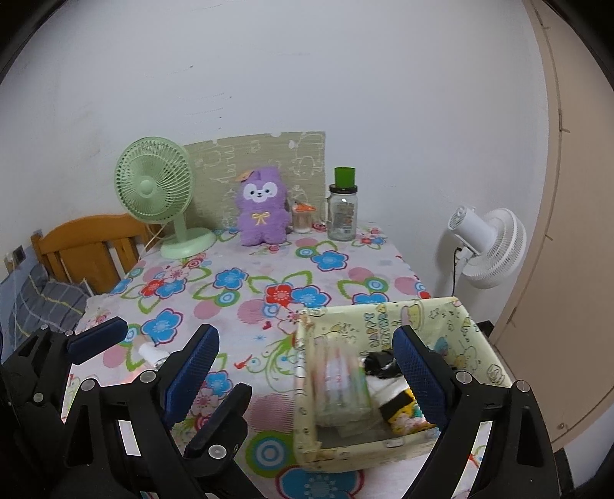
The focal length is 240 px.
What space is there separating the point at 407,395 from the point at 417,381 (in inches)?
4.87

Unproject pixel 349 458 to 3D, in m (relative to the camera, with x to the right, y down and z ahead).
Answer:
(0.029, 0.128, 0.114)

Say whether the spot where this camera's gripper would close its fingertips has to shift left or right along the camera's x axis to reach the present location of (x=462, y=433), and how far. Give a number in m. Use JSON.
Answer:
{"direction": "right", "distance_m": 0.043}

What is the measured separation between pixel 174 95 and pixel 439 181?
0.901 m

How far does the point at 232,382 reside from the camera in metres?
0.270

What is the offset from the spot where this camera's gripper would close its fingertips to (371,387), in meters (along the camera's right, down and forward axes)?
(0.072, 0.100, 0.098)

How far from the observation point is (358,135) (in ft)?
2.004

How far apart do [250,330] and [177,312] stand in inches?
6.10

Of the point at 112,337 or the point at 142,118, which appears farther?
the point at 142,118

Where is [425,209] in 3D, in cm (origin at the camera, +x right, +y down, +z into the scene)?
(41.6, -18.7, 73.0)

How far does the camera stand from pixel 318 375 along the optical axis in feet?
0.688

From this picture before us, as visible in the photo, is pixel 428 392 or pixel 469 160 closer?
pixel 428 392

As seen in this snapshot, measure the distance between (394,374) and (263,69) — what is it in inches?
29.55

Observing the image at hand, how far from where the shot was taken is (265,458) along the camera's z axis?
0.600 ft

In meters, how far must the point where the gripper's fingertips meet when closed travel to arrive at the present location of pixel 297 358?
0.079

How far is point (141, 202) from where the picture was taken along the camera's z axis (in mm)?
440

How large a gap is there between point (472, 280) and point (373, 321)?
60.2 centimetres

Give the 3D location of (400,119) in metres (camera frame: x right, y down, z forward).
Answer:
(0.291, -0.438, 0.580)

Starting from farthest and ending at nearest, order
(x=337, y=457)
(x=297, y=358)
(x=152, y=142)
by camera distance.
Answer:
(x=152, y=142) > (x=297, y=358) > (x=337, y=457)

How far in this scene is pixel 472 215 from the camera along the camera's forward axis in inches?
22.77

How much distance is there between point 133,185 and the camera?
1.354ft

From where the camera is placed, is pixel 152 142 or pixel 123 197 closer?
pixel 152 142

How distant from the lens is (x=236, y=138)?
0.596 meters

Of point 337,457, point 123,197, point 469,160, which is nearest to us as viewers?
point 337,457

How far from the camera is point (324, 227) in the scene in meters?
0.702

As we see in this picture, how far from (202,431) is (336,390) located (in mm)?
142

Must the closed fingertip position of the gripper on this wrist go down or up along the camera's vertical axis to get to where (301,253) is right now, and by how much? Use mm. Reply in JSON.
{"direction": "up", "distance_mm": 59}
